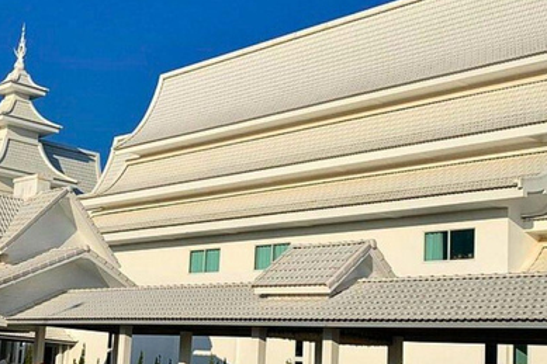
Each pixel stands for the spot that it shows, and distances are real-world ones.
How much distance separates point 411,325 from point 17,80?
45596mm

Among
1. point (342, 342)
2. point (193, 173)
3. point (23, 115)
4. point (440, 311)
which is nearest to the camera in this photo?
point (440, 311)

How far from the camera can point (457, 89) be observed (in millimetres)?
32972

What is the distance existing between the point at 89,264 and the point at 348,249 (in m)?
10.2

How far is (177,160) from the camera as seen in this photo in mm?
42990

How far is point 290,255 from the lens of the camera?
2204 centimetres

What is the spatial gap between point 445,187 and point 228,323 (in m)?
12.1

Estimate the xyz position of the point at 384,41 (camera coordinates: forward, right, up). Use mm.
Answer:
(37924, 4219, 5347)

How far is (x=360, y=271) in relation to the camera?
21.0m

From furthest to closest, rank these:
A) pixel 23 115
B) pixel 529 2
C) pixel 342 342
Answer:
pixel 23 115, pixel 529 2, pixel 342 342

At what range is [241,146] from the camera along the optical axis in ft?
132

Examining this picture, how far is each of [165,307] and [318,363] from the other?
3776 millimetres

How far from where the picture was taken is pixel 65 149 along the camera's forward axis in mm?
60109

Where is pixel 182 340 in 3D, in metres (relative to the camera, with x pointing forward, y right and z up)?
(24.35, -2.28, -3.96)

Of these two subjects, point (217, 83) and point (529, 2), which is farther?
point (217, 83)

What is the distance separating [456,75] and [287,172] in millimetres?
7234

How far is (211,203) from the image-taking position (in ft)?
130

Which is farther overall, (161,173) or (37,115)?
(37,115)

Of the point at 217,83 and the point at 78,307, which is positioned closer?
the point at 78,307

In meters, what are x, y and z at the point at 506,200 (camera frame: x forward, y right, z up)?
(28.10, 6.59, -0.52)

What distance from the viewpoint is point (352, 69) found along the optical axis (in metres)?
38.1

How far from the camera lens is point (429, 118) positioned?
33277 millimetres

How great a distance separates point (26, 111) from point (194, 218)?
2265cm
